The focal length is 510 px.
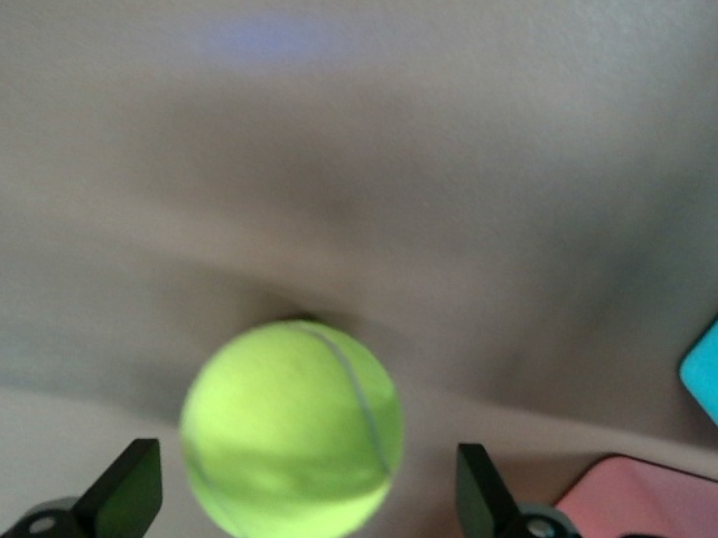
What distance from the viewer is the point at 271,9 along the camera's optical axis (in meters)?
0.115

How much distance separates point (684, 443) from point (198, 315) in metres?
0.212

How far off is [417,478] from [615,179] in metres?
0.139

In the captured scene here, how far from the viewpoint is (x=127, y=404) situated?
16.8 cm

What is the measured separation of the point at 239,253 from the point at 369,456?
0.067 m

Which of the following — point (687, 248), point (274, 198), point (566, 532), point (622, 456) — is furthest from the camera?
point (622, 456)

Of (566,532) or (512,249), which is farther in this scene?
(512,249)

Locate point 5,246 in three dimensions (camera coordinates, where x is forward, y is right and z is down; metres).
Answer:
(0.134, -0.097, -0.006)

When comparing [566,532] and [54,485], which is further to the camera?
[54,485]

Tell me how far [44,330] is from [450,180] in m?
0.129

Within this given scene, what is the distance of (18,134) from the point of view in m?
0.120

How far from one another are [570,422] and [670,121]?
12.0cm

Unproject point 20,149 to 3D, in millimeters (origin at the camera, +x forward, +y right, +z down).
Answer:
(122, -84, -30)

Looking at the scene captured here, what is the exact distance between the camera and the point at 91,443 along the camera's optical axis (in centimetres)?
17.5

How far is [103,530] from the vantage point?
4.46 inches

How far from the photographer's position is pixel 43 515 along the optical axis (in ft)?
0.354

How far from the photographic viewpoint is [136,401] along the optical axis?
0.552ft

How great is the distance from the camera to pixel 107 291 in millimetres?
145

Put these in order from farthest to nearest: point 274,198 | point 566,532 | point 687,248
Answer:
point 687,248 > point 274,198 > point 566,532

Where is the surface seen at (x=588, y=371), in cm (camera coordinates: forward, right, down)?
(19.1, 8.6, 3.9)

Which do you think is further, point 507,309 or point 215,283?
point 507,309

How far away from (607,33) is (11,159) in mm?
154

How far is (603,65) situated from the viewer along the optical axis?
0.435 feet
